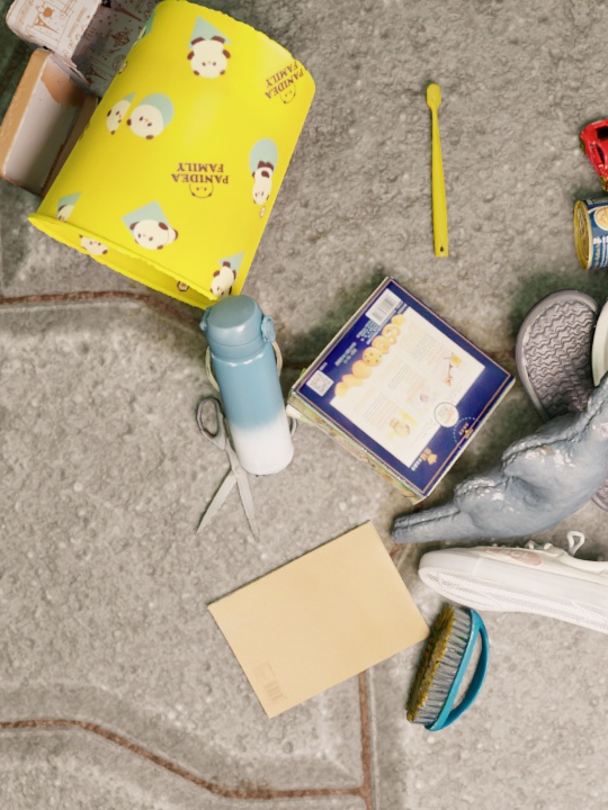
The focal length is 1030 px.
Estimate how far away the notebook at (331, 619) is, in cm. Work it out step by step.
Opposite edges: (238, 663), (401, 577)
Real size across the view ≈ 21.0 cm
Size in the image = √((401 − 238)² + (663 − 577)²) = 184 px
Depth = focal length × real size ÷ size in the image = 1030 × 21.0 ÷ 184 = 117.6 cm
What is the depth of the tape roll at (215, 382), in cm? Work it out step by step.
Opposite edges: (205, 369), (283, 362)
Real size across the view ≈ 8.9 cm
Size in the image = √((283 − 205)² + (369 − 362)²) = 78 px
Depth = focal length × real size ÷ size in the image = 1030 × 8.9 ÷ 78 = 117.5 cm
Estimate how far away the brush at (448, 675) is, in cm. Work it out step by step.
Opposite edges: (472, 609), (431, 731)
Real size across the view ≈ 14.3 cm
Size in the image = √((472 − 431)² + (731 − 609)²) = 129 px
Depth = focal length × real size ÷ size in the image = 1030 × 14.3 ÷ 129 = 114.2 cm
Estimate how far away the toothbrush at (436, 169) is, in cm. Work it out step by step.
Opposite edges: (432, 81), (441, 257)
Real size across the view ≈ 19.6 cm
Size in the image = √((441 − 432)² + (257 − 81)²) = 176 px
Depth = focal length × real size ÷ size in the image = 1030 × 19.6 ÷ 176 = 114.7 cm
